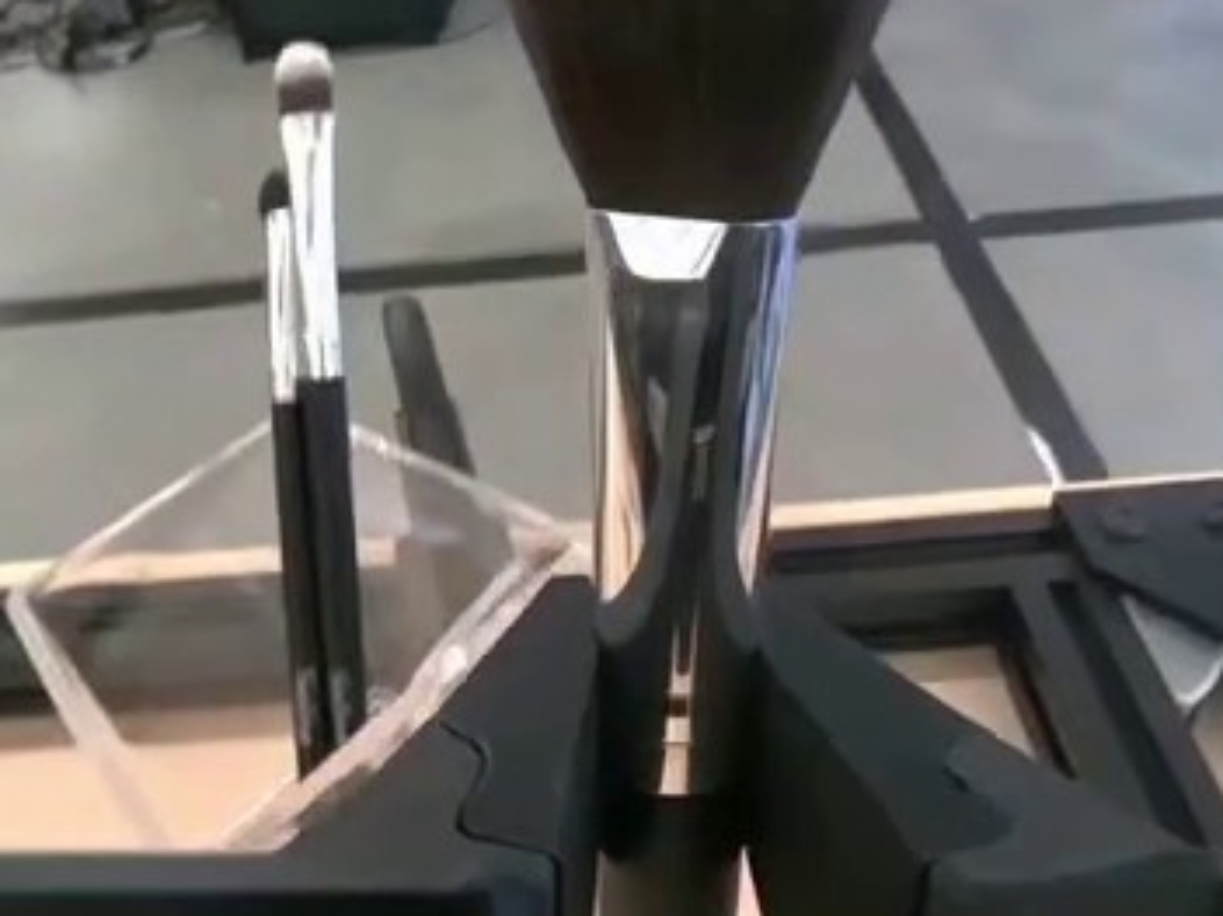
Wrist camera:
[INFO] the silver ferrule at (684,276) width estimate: 1.2 centimetres
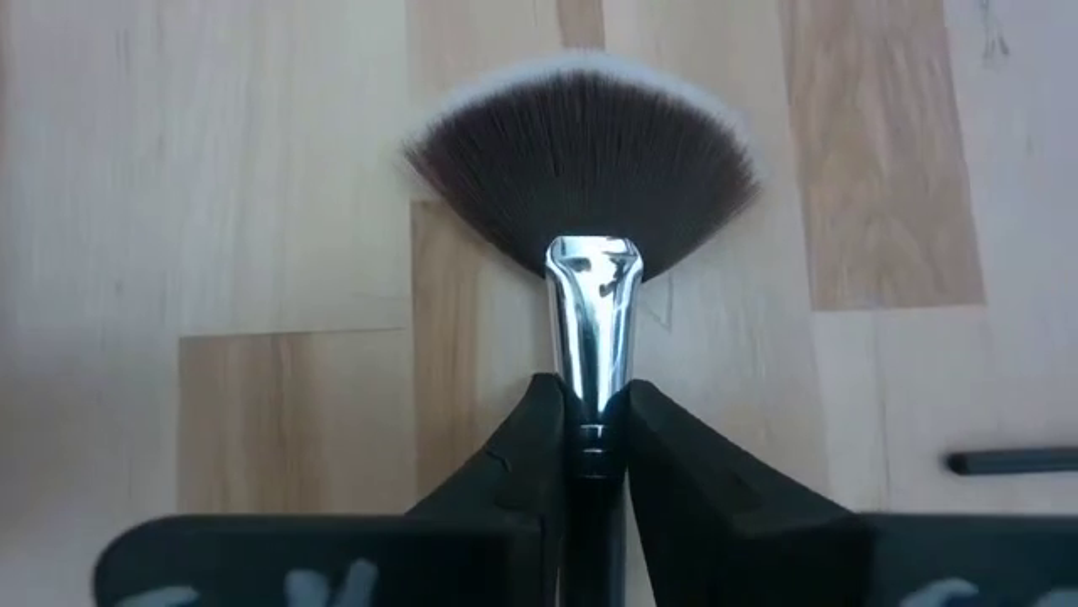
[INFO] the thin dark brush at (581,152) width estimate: 4.1 centimetres
